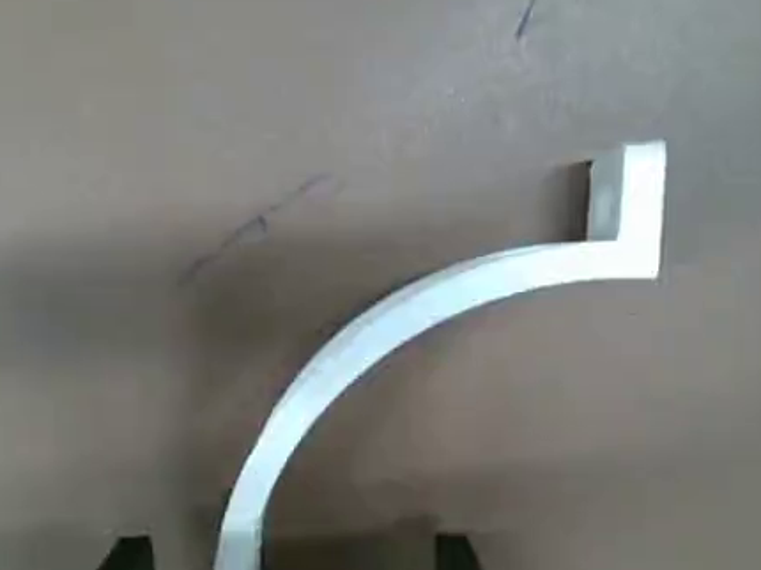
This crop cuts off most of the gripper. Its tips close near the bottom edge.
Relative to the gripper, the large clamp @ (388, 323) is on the right.
